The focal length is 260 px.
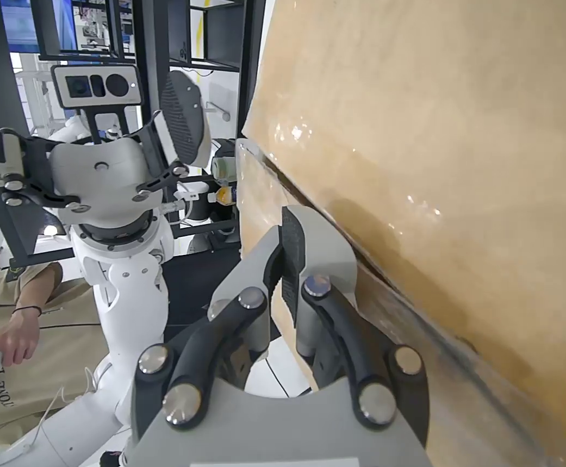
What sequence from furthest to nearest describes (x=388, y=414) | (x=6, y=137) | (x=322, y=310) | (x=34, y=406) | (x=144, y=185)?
(x=34, y=406) > (x=144, y=185) > (x=6, y=137) > (x=322, y=310) > (x=388, y=414)

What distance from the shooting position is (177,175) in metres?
0.185

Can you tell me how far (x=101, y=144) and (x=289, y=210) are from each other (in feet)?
0.521

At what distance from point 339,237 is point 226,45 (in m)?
1.631

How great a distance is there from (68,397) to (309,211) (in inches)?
29.67

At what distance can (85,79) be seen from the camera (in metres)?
0.208

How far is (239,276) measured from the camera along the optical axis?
9.7cm

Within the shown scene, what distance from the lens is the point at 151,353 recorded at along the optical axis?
0.235 ft

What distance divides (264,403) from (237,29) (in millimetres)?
1564

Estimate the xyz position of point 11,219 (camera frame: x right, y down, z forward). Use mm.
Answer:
(-532, -25, 503)

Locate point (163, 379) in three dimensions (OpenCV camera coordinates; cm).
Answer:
(-2.9, 3.6, 6.7)

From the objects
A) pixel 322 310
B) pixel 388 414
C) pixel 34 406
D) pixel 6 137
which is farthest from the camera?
pixel 34 406

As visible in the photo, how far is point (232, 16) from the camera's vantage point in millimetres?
1209

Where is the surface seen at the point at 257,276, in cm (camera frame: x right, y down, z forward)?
(-1.0, 1.6, 9.7)

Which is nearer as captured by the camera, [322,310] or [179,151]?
[322,310]

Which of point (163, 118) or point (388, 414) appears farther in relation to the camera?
point (163, 118)

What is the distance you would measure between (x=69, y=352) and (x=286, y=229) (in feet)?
2.480

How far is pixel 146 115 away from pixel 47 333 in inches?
22.99

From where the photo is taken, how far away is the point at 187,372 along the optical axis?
0.213ft

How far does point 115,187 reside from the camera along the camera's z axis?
0.183 meters

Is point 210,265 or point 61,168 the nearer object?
point 61,168

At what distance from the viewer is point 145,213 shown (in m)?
0.236

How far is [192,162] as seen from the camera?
16.4 centimetres
